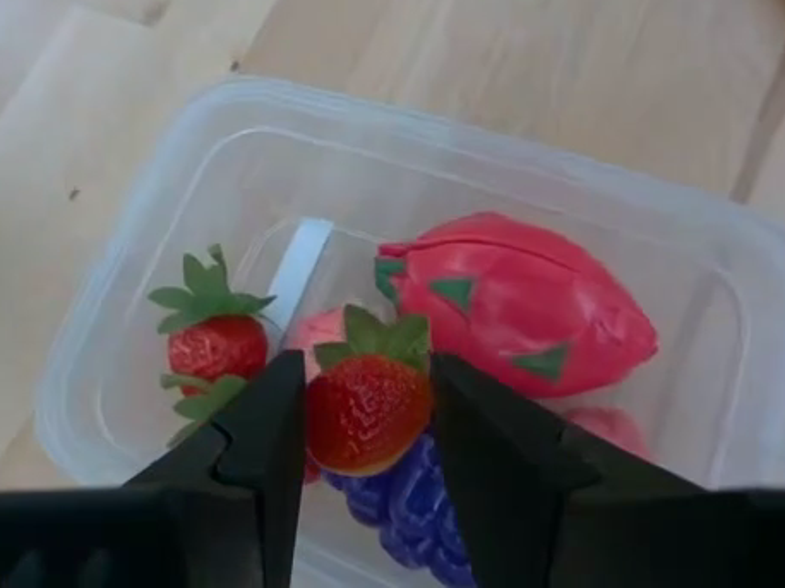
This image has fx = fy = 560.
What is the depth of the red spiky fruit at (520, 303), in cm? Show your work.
Physical size: about 6.9 cm
Edge pixels: (399, 243), (642, 364)
Apparent size = sqrt((642 - 399)^2 + (364 - 243)^2) = 271 px
Depth = focal length * physical size / apparent size = 560 * 6.9 / 271 = 14.3 cm
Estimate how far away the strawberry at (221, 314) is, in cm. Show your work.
Physical size: about 3.6 cm
Edge pixels: (162, 333), (273, 298)
Apparent size = sqrt((273 - 162)^2 + (333 - 298)^2) = 116 px
Depth = focal length * physical size / apparent size = 560 * 3.6 / 116 = 17.4 cm
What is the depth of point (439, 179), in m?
0.20
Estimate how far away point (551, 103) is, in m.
0.20
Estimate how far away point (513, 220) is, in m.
0.16
